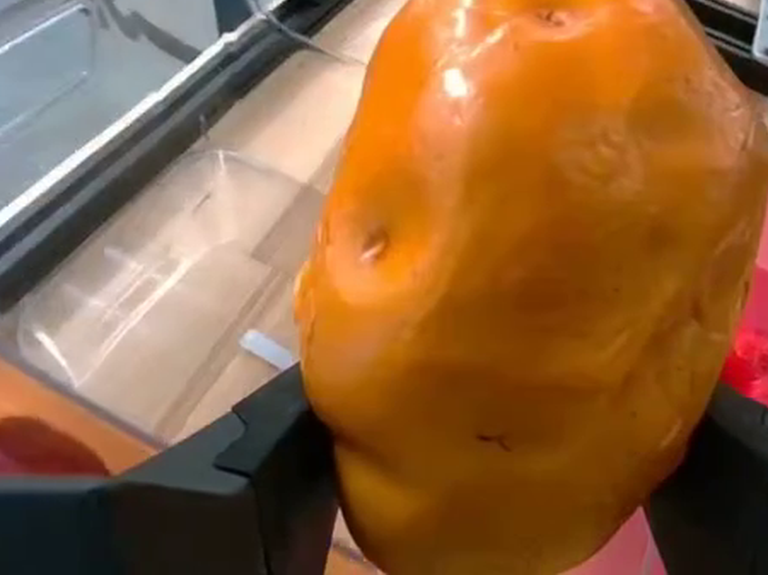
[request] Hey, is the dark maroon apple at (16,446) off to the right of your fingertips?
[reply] nope
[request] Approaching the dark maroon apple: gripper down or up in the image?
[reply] down
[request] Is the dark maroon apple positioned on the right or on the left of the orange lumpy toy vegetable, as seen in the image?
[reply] left
